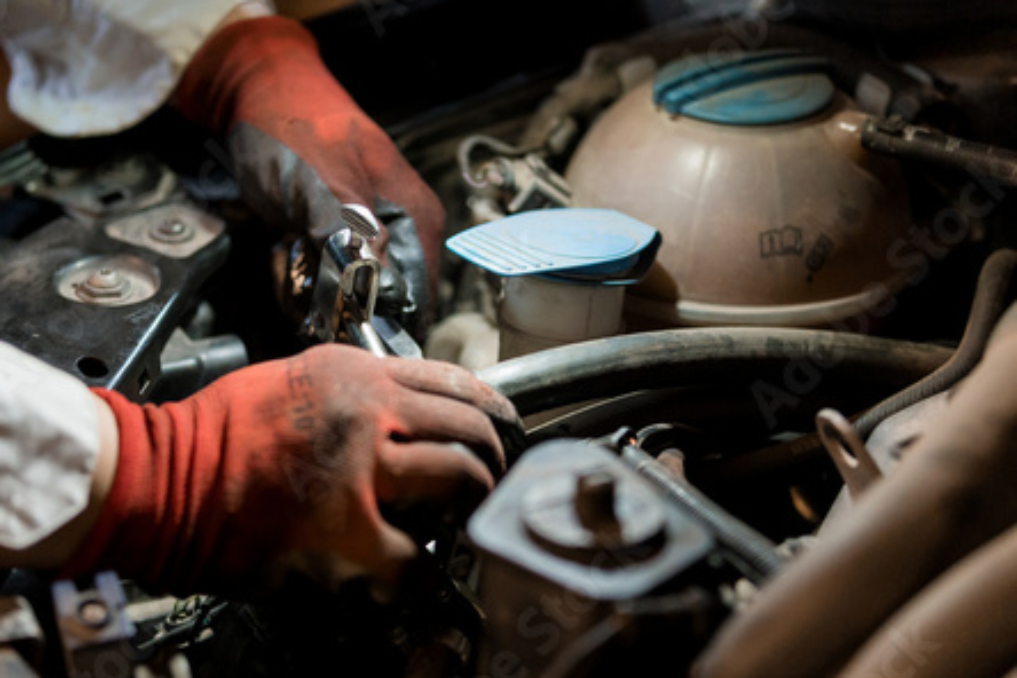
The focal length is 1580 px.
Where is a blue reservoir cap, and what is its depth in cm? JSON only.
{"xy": [562, 243], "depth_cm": 74.4}
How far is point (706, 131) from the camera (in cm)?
79.6
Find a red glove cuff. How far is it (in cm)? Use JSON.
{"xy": [136, 500], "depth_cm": 59.4}
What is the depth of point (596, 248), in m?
0.74
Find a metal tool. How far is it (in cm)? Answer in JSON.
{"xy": [353, 292], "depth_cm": 70.8}
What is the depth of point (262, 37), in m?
0.89
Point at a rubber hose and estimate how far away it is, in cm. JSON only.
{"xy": [706, 365], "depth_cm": 71.5}
